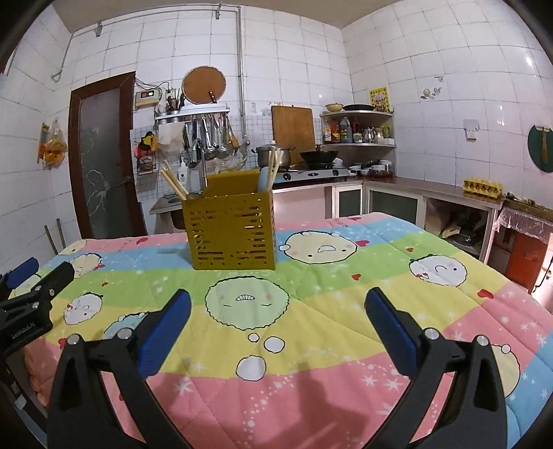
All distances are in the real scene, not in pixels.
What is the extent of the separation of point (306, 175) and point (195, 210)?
3.905 ft

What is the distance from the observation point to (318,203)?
59.59 inches

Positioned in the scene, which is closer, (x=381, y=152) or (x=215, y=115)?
(x=215, y=115)

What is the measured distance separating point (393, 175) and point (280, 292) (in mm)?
2023

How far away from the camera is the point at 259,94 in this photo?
5.322ft

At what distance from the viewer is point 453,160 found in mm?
1237

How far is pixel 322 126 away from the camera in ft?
6.43

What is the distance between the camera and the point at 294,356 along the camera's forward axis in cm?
17.5

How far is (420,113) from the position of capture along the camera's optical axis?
1386 mm

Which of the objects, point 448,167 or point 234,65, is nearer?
point 448,167

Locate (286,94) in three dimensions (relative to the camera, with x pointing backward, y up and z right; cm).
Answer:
(-172.2, 124.5, 8.7)

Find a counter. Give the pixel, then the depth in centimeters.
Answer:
[432,193], 105.2 centimeters

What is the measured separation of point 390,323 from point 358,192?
1.66m

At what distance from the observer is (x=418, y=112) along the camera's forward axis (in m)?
1.41

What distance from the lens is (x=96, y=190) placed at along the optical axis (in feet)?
4.11

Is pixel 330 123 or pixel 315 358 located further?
pixel 330 123

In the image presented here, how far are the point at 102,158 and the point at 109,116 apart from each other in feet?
1.14

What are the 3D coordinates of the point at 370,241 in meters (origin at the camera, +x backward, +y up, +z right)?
(-0.396, -0.030, 0.186)
